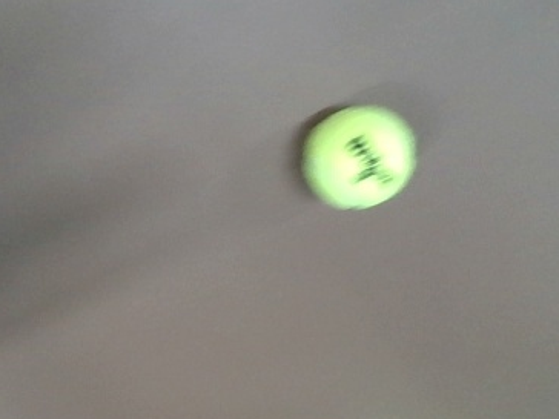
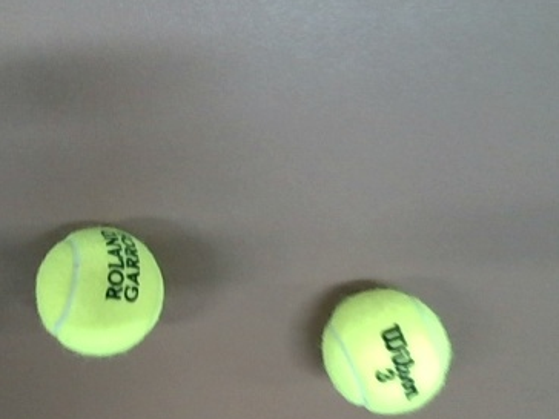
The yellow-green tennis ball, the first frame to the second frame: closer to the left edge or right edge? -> left edge
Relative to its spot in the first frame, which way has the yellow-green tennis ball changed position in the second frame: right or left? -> left
